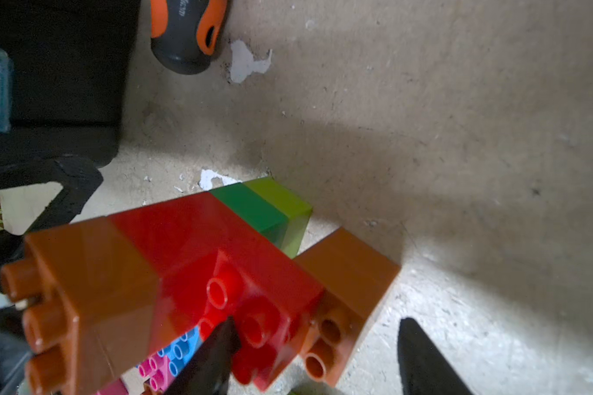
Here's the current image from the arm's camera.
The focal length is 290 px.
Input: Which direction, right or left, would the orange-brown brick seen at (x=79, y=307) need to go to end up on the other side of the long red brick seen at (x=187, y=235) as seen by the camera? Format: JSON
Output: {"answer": "right"}
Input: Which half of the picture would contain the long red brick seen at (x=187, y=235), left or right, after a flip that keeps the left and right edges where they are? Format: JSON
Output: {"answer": "left"}
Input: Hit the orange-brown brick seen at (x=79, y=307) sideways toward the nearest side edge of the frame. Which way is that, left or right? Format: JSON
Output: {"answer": "left"}
